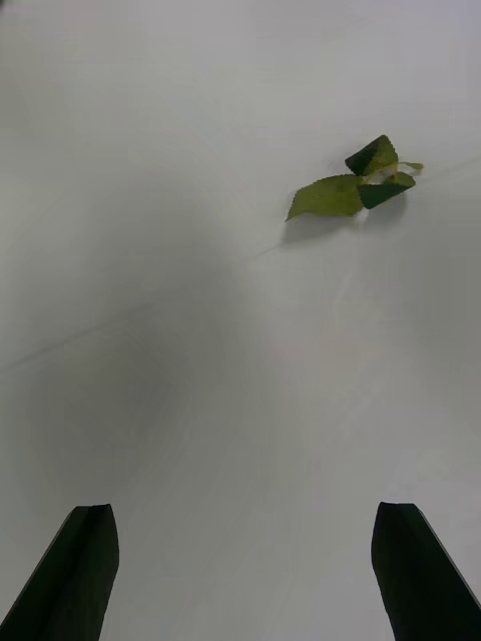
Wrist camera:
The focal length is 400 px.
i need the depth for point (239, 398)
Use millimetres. Point (239, 398) is at a depth of 264 mm.
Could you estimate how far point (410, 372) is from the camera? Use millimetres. Point (410, 372) has a depth from the camera of 256 mm.
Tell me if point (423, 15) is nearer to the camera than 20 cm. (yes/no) no
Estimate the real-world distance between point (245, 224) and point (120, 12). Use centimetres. Point (245, 224) and point (120, 12) sit about 29.0 cm from each other.
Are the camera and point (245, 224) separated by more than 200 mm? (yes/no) yes
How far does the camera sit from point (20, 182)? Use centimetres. In camera coordinates, point (20, 182) has a depth of 34.5 cm.
